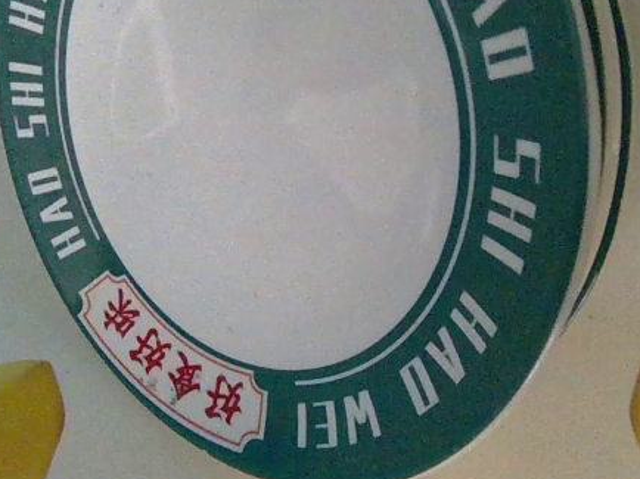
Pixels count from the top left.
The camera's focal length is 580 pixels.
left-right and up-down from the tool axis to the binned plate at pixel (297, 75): Left: 1.1cm and up: 3.3cm
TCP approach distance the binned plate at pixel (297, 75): 6.6cm
